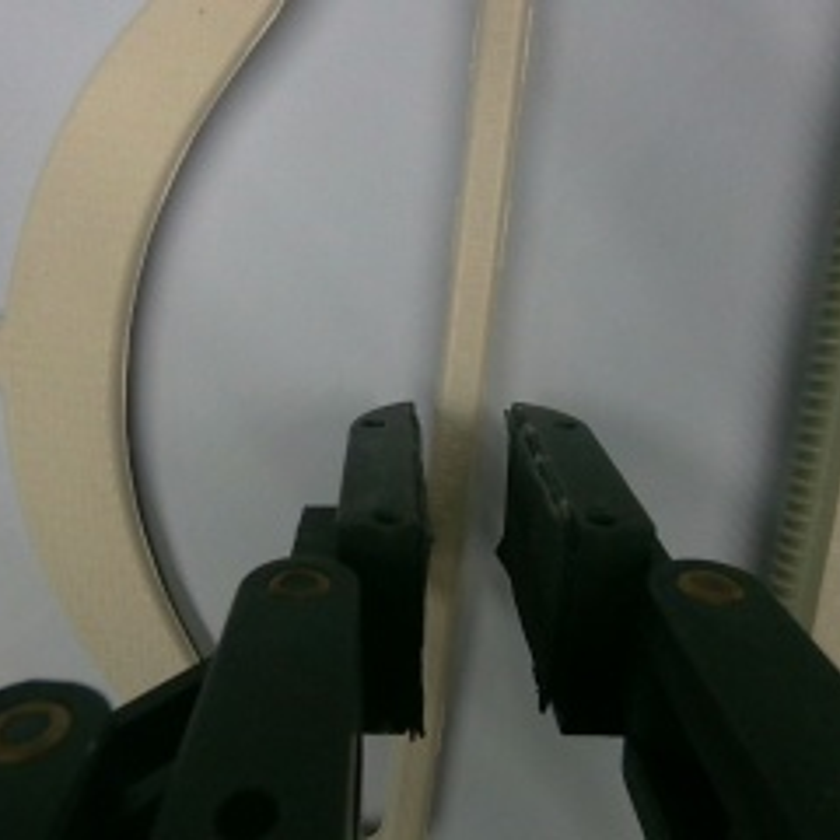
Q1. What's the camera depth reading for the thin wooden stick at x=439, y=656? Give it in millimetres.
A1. 117 mm

